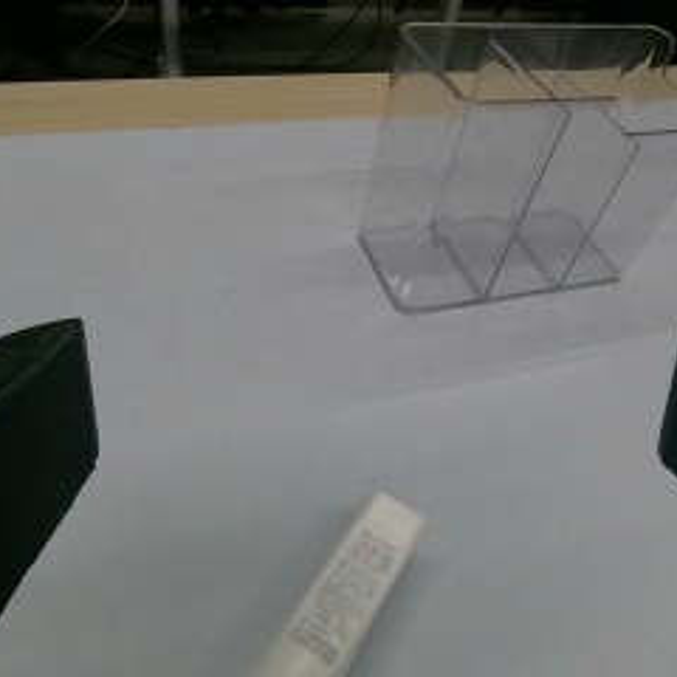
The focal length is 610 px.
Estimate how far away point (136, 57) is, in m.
1.547
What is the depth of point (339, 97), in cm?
41.6
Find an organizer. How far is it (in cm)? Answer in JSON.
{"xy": [528, 159], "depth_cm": 22.6}
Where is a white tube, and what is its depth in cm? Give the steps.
Location: (348, 585)
Endpoints: (313, 580), (372, 619)
Size in pixels = sqrt((372 - 313)**2 + (619 - 580)**2) = 71 px
Physical size ~ 1.9 cm
Distance = focal length * physical size / size in pixels = 610 * 1.9 / 71 = 16.3 cm
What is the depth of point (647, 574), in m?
0.206
